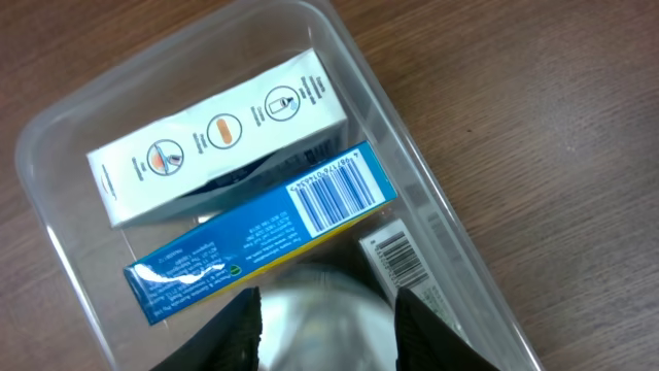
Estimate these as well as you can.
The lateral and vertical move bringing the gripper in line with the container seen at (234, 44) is 7 centimeters to the left and 6 centimeters up.
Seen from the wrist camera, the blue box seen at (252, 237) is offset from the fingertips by 3 centimeters to the left.
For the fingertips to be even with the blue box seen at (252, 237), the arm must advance 4 centimeters.
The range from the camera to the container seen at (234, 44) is 23 centimeters.
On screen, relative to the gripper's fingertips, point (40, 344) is lower.
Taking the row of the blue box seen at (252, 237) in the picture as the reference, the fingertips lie below it.
